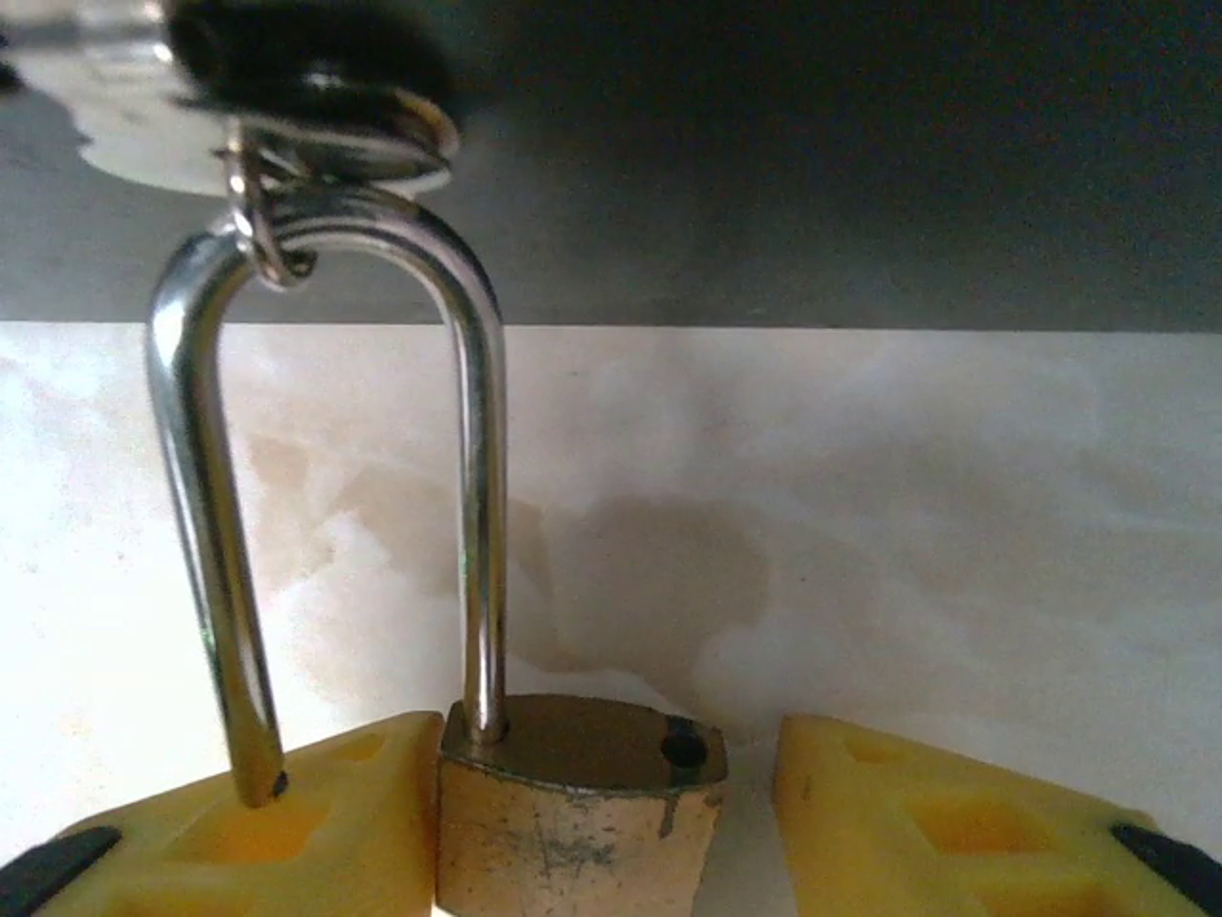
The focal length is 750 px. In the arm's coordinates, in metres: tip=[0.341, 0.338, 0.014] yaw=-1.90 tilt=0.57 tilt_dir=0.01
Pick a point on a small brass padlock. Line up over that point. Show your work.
Small brass padlock: pixel (571, 824)
Going straight down, the gripper lands at: (616, 750)
Gap right in the picture ≈ 0.000 m
Gap up in the picture ≈ -0.002 m
Picture right, in the arm's axes = (cos(yaw), sin(yaw)) = (cos(-1.90), sin(-1.90)) = (-0.323, -0.946)
Picture up, in the arm's axes = (-sin(yaw), cos(yaw)) = (0.946, -0.323)
Move = gap right × picture right + gap up × picture up = 0.000 × (-0.323, -0.946) + (-0.002) × (0.946, -0.323) = (-0.002, 0.001) m
New position = tip + move = (0.341, 0.338) + (-0.002, 0.001) = (0.339, 0.339) m
Length of the move = √((-0.002)² + 0.001²) = 0.002 m
Already lined up (within 0.02 m)? 0.002 < 0.02, so yes
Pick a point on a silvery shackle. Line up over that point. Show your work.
Silvery shackle: pixel (335, 230)
Going straight down, the gripper lands at: (616, 750)
Gap right in the picture ≈ -0.009 m
Gap up in the picture ≈ 0.047 m
Picture right, in the arm's axes = (cos(yaw), sin(yaw)) = (cos(-1.90), sin(-1.90)) = (-0.323, -0.946)
Picture up, in the arm's axes = (-sin(yaw), cos(yaw)) = (0.946, -0.323)
Move = gap right × picture right + gap up × picture up = -0.009 × (-0.323, -0.946) + 0.047 × (0.946, -0.323) = (0.047, -0.007) m
New position = tip + move = (0.341, 0.338) + (0.047, -0.007) = (0.388, 0.331) m
Length of the move = √(0.047² + (-0.007)²) = 0.048 m
Already lined up (within 0.02 m)? 0.048 ≥ 0.02, so no
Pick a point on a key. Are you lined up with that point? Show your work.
Key: pixel (105, 125)
Going straight down, the gripper lands at: (616, 750)
Gap right in the picture ≈ -0.016 m
Gap up in the picture ≈ 0.050 m
Picture right, in the arm's axes = (cos(yaw), sin(yaw)) = (cos(-1.90), sin(-1.90)) = (-0.323, -0.946)
Picture up, in the arm's axes = (-sin(yaw), cos(yaw)) = (0.946, -0.323)
Move = gap right × picture right + gap up × picture up = -0.016 × (-0.323, -0.946) + 0.050 × (0.946, -0.323) = (0.052, -0.001) m
New position = tip + move = (0.341, 0.338) + (0.052, -0.001) = (0.393, 0.337) m
Length of the move = √(0.052² + (-0.001)²) = 0.052 m
Lined up (within 0.02 m)? 0.052 ≥ 0.02, so no
